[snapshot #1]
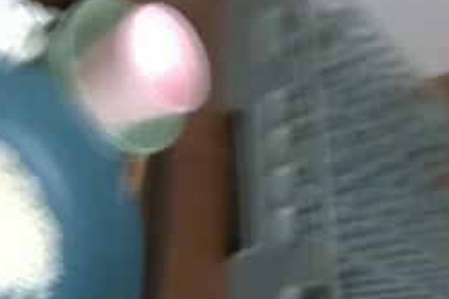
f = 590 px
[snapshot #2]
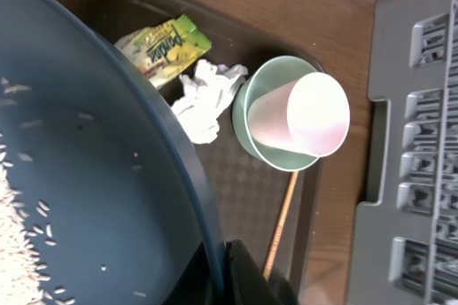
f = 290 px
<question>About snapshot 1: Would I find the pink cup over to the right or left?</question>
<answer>left</answer>
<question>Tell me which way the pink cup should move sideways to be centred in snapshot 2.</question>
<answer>left</answer>
